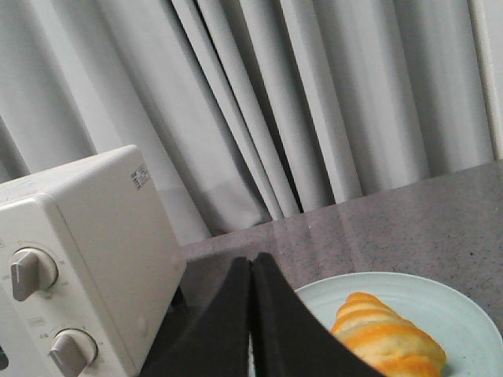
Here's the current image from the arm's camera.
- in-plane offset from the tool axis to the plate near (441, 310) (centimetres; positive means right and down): 15.7, 14.5
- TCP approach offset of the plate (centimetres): 16.4
